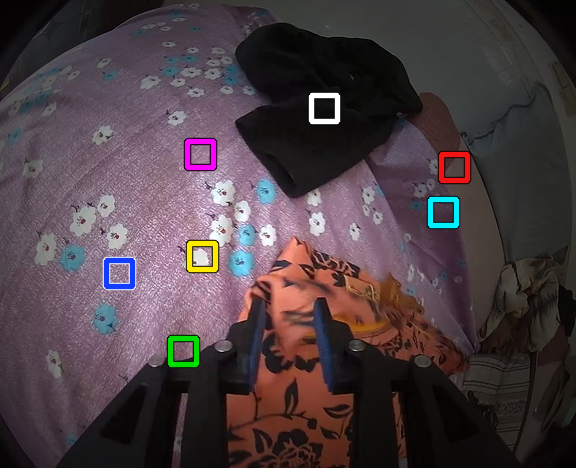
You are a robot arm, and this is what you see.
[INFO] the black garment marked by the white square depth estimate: 21.6 centimeters
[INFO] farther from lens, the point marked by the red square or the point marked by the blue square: The point marked by the red square
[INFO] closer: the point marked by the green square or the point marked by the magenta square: The point marked by the green square
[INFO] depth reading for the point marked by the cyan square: 32.7 centimeters
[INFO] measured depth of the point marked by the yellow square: 16.2 centimeters
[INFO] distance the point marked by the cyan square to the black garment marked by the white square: 28.3 centimeters
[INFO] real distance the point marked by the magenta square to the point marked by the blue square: 12.5 centimeters
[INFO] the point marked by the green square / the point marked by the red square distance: 47.8 centimeters
